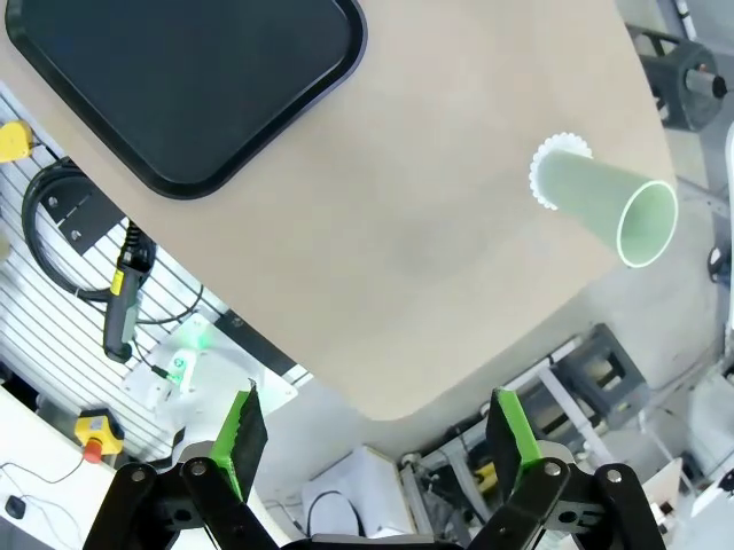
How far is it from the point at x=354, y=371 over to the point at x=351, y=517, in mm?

1527 mm

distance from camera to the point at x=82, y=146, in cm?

33.0 cm

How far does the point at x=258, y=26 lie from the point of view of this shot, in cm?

31.8 cm

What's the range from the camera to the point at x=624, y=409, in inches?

66.3 in

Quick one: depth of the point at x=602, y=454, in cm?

142.2 cm

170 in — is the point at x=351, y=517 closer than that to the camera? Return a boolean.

True

